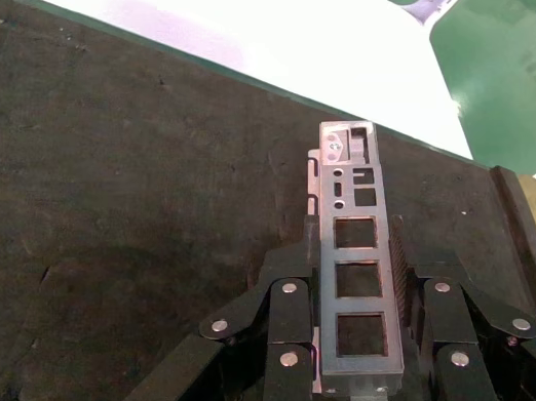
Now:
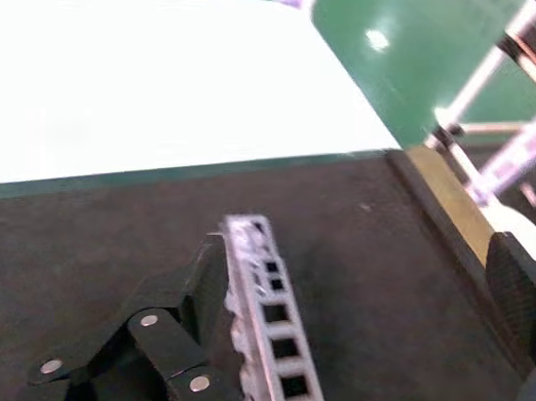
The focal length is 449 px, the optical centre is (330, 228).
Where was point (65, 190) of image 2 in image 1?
[164, 52]
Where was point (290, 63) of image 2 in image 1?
[399, 67]
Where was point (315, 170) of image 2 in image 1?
[422, 154]
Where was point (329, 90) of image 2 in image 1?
[429, 107]
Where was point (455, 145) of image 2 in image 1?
hidden
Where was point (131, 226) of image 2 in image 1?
[221, 117]
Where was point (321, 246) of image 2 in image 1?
[411, 231]
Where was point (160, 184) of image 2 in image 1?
[264, 92]
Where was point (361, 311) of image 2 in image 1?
hidden
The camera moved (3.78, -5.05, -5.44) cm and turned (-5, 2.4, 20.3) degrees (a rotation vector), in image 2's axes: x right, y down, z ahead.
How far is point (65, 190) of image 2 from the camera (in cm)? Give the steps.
In image 1: (164, 52)
Lens distortion: small
Without the rotation = (164, 52) rotated by (5, -2.4, -20.3) degrees = (76, 79)
Disparity in y = 79 - 190 = -111 px
Pixels from centre = 79 - 228 = -149 px
Depth = (focal length · move down - pixels from centre · move ahead) / disparity = (449 · (-5.05) - (-149) · (-5.44)) / (-111) = (-2267.45 - 810.56) / (-111) = -3078.01 / (-111) = 27.7 cm
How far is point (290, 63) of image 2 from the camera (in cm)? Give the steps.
In image 1: (399, 67)
Lens distortion: small
Without the rotation = (399, 67) rotated by (5, -2.4, -20.3) degrees = (313, 11)
Disparity in y = 11 - 63 = -52 px
Pixels from centre = 11 - 228 = -217 px
Depth = (focal length · move down - pixels from centre · move ahead) / disparity = (449 · (-5.05) - (-217) · (-5.44)) / (-52) = (-2267.45 - 1180.48) / (-52) = -3447.93 / (-52) = 66.3 cm
